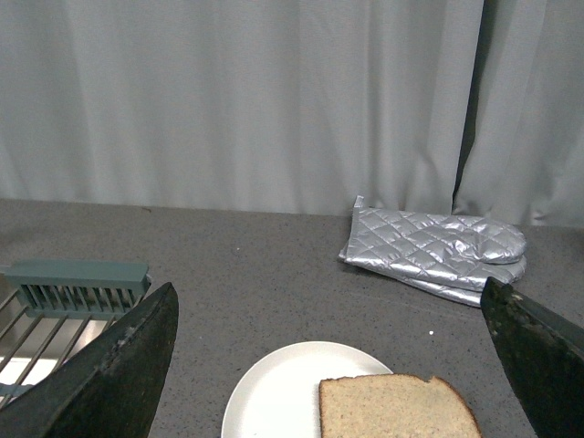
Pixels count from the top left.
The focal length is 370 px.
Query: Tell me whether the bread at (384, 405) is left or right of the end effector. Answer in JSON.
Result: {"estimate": "right"}
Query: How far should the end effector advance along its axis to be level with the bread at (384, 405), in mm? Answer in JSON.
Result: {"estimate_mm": 129}
